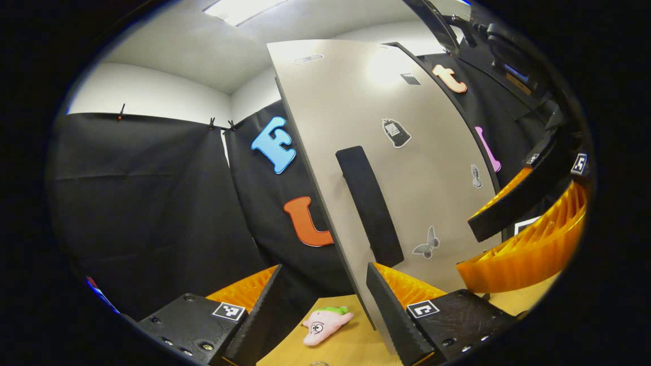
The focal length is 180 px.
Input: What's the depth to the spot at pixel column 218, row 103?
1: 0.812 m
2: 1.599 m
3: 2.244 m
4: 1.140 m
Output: 2
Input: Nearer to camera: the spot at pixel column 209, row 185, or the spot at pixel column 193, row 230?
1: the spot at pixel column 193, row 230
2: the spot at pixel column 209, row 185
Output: 1
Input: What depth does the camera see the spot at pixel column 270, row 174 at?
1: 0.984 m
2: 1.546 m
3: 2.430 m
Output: 1
